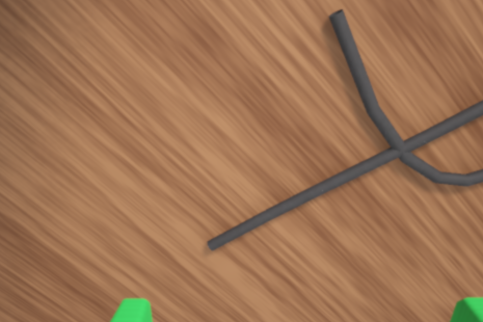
what's the forward distance to point 255,294 from the fingertips along the gripper's axis Roughly 0.114 m.
Please estimate how far point 240,282 lies ahead of the gripper tips along its pointing axis. Around 0.115 m to go.
Question for the scene: gripper goes 0.06 m ahead in its facing direction — is point 378,226 still beyond it? Yep
How far is point 240,282 laterally from where the fingertips are? Roughly 0.008 m left.
Which way is point 378,226 from the fingertips, left or right, and how far? 0.059 m right to line up with point 378,226.
